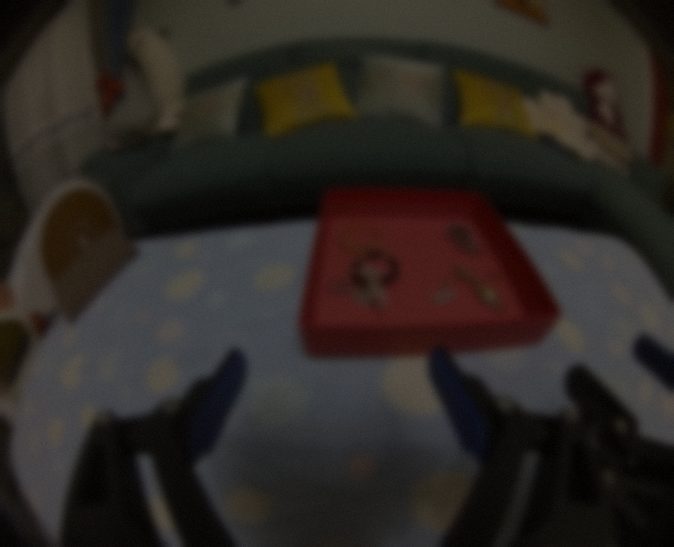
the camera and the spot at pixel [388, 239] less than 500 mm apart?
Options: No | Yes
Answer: Yes
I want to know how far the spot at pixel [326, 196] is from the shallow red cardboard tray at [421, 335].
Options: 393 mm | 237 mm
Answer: 237 mm
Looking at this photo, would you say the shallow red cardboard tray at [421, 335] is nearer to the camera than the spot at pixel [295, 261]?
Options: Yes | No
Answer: Yes
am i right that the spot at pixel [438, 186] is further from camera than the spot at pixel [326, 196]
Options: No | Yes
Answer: Yes
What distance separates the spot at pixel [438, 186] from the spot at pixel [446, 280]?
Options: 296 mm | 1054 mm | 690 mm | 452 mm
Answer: 690 mm
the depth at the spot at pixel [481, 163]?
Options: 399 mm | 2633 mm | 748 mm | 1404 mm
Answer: 748 mm
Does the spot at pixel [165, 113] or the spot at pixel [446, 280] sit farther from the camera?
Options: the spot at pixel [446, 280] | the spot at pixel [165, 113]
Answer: the spot at pixel [165, 113]
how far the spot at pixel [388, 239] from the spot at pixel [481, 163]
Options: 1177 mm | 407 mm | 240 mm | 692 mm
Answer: 692 mm
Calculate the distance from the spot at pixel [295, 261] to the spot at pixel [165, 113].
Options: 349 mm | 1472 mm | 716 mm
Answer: 1472 mm
